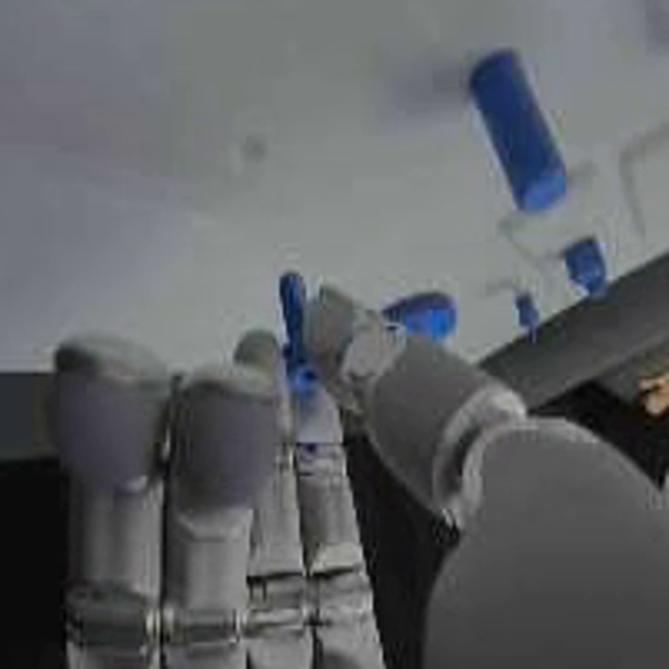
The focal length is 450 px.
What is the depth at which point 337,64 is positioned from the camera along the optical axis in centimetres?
12.1

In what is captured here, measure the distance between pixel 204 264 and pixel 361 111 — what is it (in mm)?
76

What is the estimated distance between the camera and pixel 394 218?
18.9 centimetres

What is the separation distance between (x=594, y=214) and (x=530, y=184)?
14.7cm

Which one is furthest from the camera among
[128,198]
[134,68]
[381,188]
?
[381,188]

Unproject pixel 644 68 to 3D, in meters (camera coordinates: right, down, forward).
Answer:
(0.111, -0.091, 0.142)

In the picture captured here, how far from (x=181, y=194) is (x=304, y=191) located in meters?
0.042

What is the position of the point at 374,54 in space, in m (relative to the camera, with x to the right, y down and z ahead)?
(0.009, -0.063, 0.121)

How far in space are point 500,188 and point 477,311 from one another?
0.121 m

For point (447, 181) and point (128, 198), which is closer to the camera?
point (128, 198)

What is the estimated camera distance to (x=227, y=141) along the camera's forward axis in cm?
13.0

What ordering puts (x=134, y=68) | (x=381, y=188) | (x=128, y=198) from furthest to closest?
(x=381, y=188), (x=128, y=198), (x=134, y=68)

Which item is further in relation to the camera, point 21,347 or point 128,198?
point 21,347

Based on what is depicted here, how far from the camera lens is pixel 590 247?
23.4cm

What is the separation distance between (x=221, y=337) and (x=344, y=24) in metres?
0.146

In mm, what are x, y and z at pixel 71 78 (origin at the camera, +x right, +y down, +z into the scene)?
(-62, -52, 96)

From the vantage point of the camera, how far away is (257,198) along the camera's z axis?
0.507 ft

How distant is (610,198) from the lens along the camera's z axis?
21.7cm

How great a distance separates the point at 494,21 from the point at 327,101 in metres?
0.051

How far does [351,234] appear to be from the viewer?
19.0 cm

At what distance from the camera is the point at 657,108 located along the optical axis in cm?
16.2

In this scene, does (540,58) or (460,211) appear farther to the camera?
(460,211)

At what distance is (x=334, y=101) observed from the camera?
13.1 centimetres
